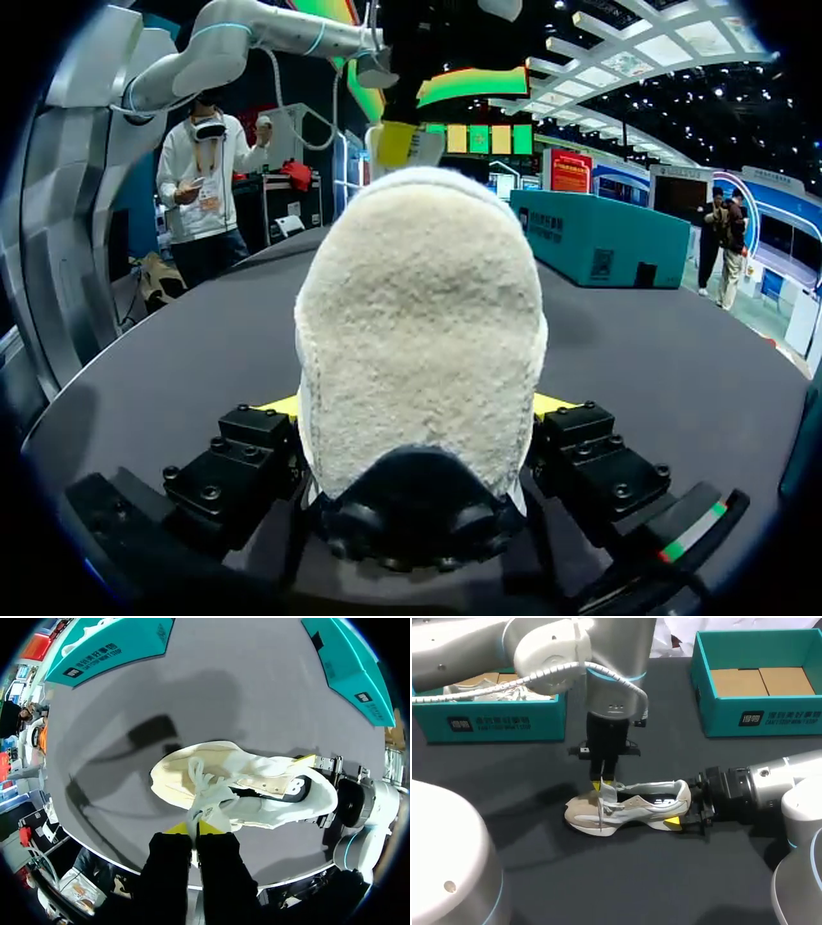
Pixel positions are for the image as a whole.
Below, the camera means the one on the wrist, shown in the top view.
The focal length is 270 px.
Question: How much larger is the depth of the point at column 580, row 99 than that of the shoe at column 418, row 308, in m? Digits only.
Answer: 4.177

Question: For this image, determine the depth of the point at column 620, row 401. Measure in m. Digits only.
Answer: 0.140

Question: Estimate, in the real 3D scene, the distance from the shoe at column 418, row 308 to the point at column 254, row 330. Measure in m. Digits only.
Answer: 0.237

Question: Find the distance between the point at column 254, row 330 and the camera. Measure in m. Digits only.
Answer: 0.232

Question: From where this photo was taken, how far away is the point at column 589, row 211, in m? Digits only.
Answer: 0.323

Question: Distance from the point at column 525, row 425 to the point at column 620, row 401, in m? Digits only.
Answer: 0.147

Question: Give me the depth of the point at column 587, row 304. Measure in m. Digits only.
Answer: 0.302

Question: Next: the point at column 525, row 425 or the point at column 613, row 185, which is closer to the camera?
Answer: point at column 525, row 425

